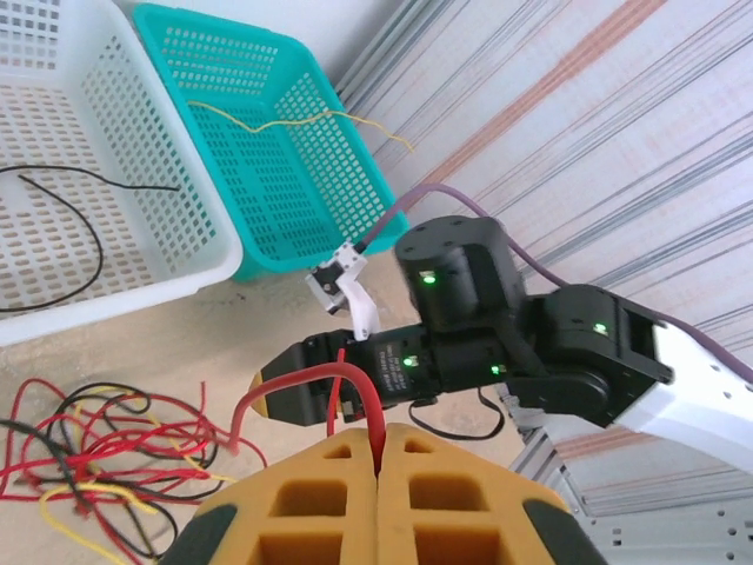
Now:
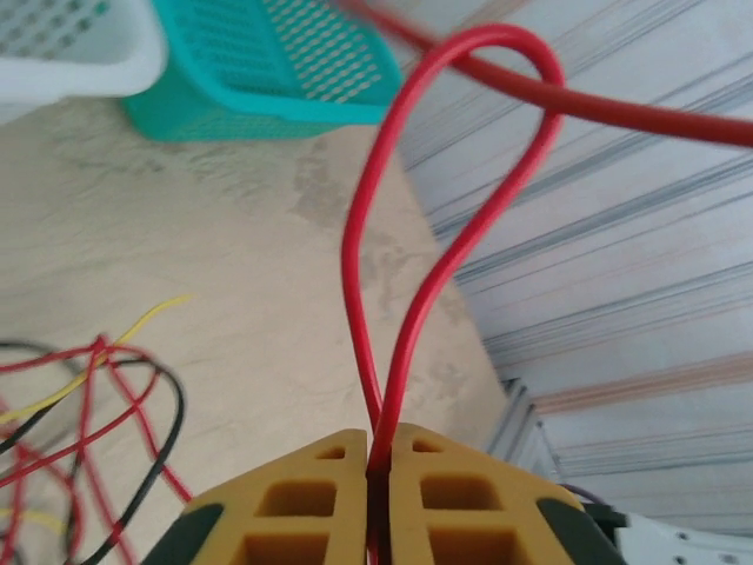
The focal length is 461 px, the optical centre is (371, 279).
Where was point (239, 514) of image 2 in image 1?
on the gripper
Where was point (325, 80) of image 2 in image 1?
[350, 217]
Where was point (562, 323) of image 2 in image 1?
hidden
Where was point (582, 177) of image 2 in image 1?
[564, 258]
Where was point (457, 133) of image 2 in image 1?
hidden
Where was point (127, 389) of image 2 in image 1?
[228, 432]
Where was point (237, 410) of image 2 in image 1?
[293, 446]
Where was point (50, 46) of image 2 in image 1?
[188, 250]
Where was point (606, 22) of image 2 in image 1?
[561, 143]
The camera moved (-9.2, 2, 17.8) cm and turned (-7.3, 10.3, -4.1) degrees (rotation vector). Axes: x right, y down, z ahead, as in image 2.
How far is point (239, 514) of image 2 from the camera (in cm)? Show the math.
Match in image 1: it moves with the camera, so can't triangulate
Depth by eye: about 6.2 cm
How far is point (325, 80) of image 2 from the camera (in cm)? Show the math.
Match in image 1: (350, 217)
Lens distortion: small
Corrected for the turn = (350, 217) rotated by (7.3, -10.3, 4.1) degrees = (271, 149)
Disparity in y = 149 - 80 = 69 px
Pixels from centre = 149 - 279 = -130 px
Depth = (focal length * move down - pixels from centre * move ahead) / disparity = (461 * 2 - (-130) * 17.8) / 69 = (922 - (-2314)) / 69 = 3236 / 69 = 46.9 cm
